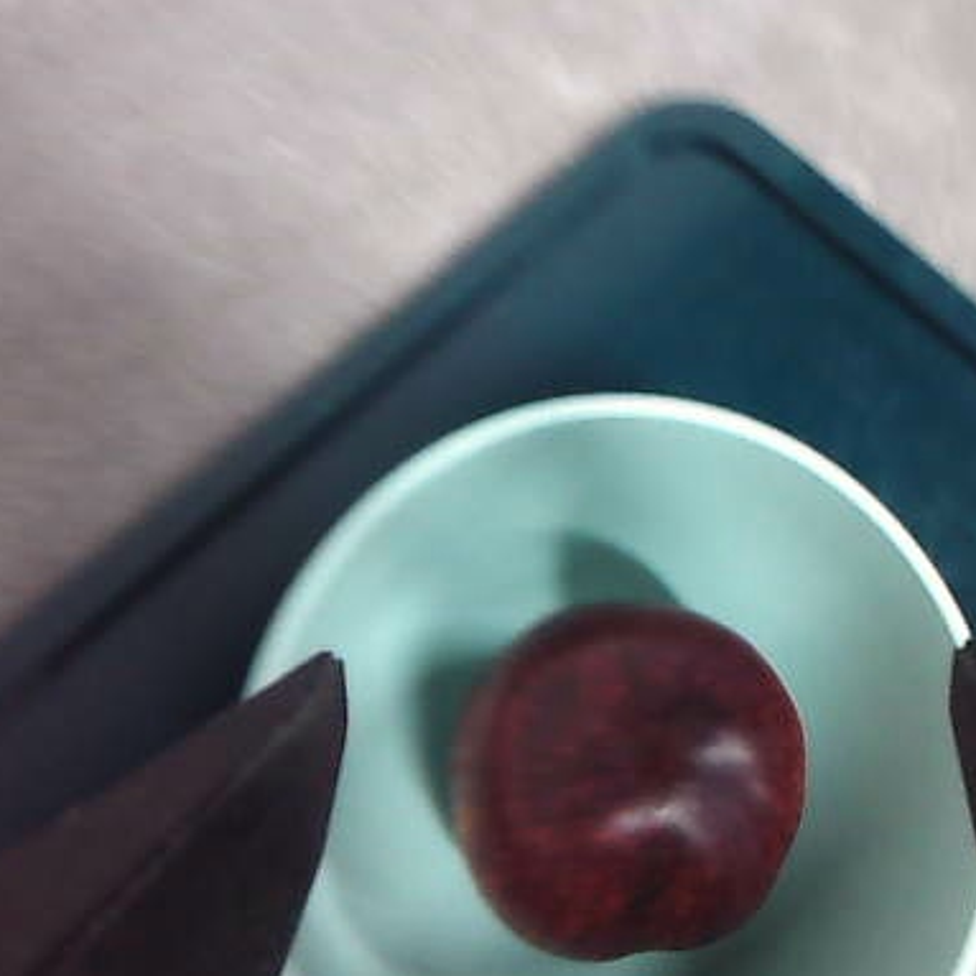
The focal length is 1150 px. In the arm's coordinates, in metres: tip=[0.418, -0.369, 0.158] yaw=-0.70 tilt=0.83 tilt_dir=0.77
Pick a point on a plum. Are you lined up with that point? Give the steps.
Plum: at (628, 781)
Where the gripper would land if lowered straight down: (618, 781)
Error right in the image ≈ 0.001 m
Error up in the image ≈ 0.000 m
Image right, in the arm's axes = (cos(yaw), sin(yaw)) = (cos(-0.70), sin(-0.70)) = (0.765, -0.644)
Image up, in the arm's axes = (-sin(yaw), cos(yaw)) = (0.644, 0.765)
Move = error right × image right + error up × image up = 0.001 × (0.765, -0.644) + 0.000 × (0.644, 0.765) = (0.001, -0.001) m
Target = tip + move = (0.418, -0.369) + (0.001, -0.001) = (0.419, -0.370) m
Distance to move = √(0.001² + (-0.001)²) = 0.001 m
Lined up (within 0.02 m)? 0.001 < 0.02, so yes
